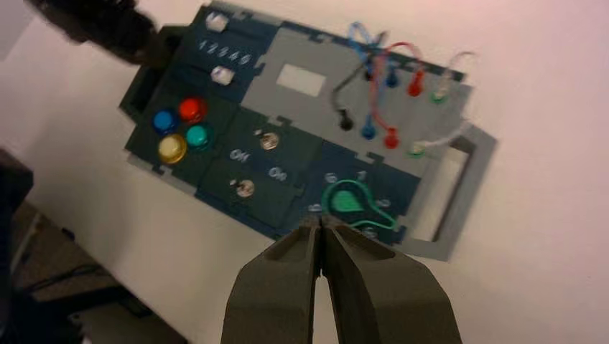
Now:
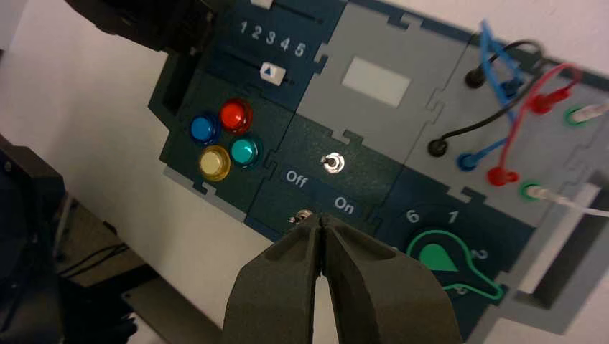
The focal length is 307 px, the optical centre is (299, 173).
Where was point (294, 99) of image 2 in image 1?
[239, 94]
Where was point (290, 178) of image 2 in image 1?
[234, 156]
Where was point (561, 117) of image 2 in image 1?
[427, 96]
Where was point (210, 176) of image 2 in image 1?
[167, 159]
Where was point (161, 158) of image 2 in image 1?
[126, 147]
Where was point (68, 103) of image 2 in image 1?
[43, 121]
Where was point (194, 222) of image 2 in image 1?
[152, 220]
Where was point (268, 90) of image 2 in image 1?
[219, 89]
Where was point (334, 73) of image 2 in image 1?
[270, 75]
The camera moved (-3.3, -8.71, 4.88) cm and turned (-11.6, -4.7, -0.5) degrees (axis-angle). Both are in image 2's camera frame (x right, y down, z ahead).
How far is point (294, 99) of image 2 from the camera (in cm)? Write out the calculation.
Match in image 1: (239, 94)
Lens distortion: small
Without the rotation = (239, 94) rotated by (11.6, 4.7, 0.5) degrees = (262, 24)
Disparity in y = 24 - 99 = -75 px
Pixels from centre = 24 - 173 = -149 px
Depth = (focal length · move down - pixels from centre · move ahead) / disparity = (307 · (-8.71) - (-149) · 4.88) / (-75) = (-2673.97 - (-727.12)) / (-75) = -1946.85 / (-75) = 26.0 cm
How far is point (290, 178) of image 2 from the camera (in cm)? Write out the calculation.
Match in image 1: (234, 156)
Lens distortion: small
Without the rotation = (234, 156) rotated by (11.6, 4.7, 0.5) degrees = (259, 92)
Disparity in y = 92 - 178 = -86 px
Pixels from centre = 92 - 173 = -81 px
Depth = (focal length · move down - pixels from centre · move ahead) / disparity = (307 · (-8.71) - (-81) · 4.88) / (-86) = (-2673.97 - (-395.28)) / (-86) = -2278.69 / (-86) = 26.5 cm
